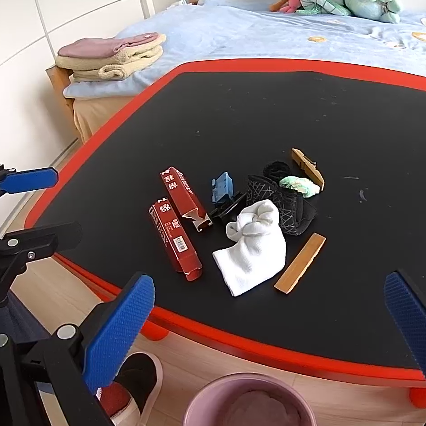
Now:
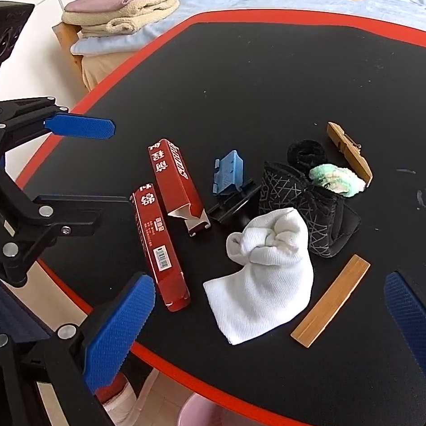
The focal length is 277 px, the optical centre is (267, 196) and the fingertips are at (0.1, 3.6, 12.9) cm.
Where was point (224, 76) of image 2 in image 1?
[211, 119]
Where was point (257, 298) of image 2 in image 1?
[249, 257]
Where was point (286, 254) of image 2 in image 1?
[266, 225]
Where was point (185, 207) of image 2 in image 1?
[193, 211]
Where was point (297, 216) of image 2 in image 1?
[271, 204]
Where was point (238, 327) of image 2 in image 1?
[238, 280]
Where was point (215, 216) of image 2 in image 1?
[215, 215]
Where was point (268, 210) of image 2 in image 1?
[252, 203]
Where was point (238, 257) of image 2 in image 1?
[234, 235]
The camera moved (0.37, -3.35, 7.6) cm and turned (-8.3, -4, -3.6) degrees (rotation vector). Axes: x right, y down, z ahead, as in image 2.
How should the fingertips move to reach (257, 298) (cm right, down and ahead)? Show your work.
Same point in image 1: (249, 257)
Lens distortion: small
Corrected for the turn = (249, 257) rotated by (8.3, 4, 3.6) degrees = (266, 215)
Disparity in y = 215 - 298 = -83 px
Pixels from centre = 215 - 196 = 19 px
Depth = (focal length · move down - pixels from centre · move ahead) / disparity = (277 · (-3.35) - 19 · 7.6) / (-83) = (-927.95 - 144.4) / (-83) = -1072.35 / (-83) = 12.9 cm
Right of the camera ≈ -0.5 cm
Down from the camera ≈ 5.0 cm
Offset = (right, down, depth) - fingertips = (-0.5, 5.0, 12.9) - (0.1, 3.6, 12.9) = (-0.6, 1.4, 0.0) cm
If I closed now, would that point be between the fingertips? maybe
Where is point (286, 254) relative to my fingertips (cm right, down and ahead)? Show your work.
Same point in image 1: (266, 225)
Lens distortion: small
Corrected for the turn = (266, 225) rotated by (8.3, 4, 3.6) degrees = (285, 185)
Disparity in y = 185 - 254 = -69 px
Pixels from centre = 185 - 196 = -11 px
Depth = (focal length · move down - pixels from centre · move ahead) / disparity = (277 · (-3.35) - (-11) · 7.6) / (-69) = (-927.95 - (-83.6)) / (-69) = -844.35 / (-69) = 12.2 cm
Right of the camera = (x - centre x) · depth / focal length = (286 - 267) · 12.2 / 277 = 0.8 cm
Down from the camera = (y - centre y) · depth / focal length = (254 - 196) · 12.2 / 277 = 2.6 cm
Offset = (right, down, depth) - fingertips = (0.8, 2.6, 12.2) - (0.1, 3.6, 12.9) = (0.7, -1.0, -0.7) cm
If I closed now, would that point be between the fingertips? maybe
